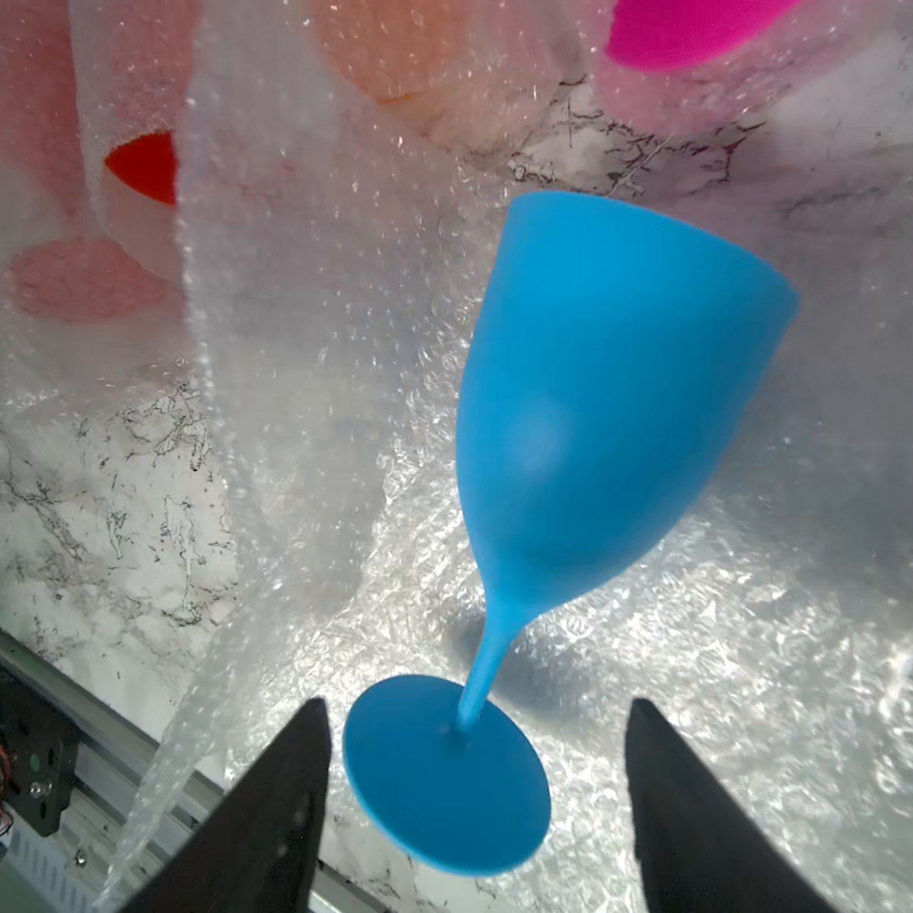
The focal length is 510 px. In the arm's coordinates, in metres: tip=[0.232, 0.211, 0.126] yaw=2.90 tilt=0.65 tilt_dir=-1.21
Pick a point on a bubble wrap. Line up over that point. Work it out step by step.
Bubble wrap: pixel (805, 625)
Where the gripper would land: (599, 598)
Gap right in the image ≈ 0.070 m
Gap up in the image ≈ -0.002 m
Image right, in the arm's axes = (cos(yaw), sin(yaw)) = (cos(2.90), sin(2.90)) = (-0.971, 0.239)
Image up, in the arm's axes = (-sin(yaw), cos(yaw)) = (-0.239, -0.971)
Move = gap right · image right + gap up · image up = 0.070 · (-0.971, 0.239) + (-0.002) · (-0.239, -0.971) = (-0.067, 0.019) m
Target = tip + move = (0.232, 0.211) + (-0.067, 0.019) = (0.165, 0.230) m
Distance to move = √((-0.067)² + 0.019²) = 0.070 m
Lined up to begin with (within 0.02 m)? 0.070 ≥ 0.02, so no
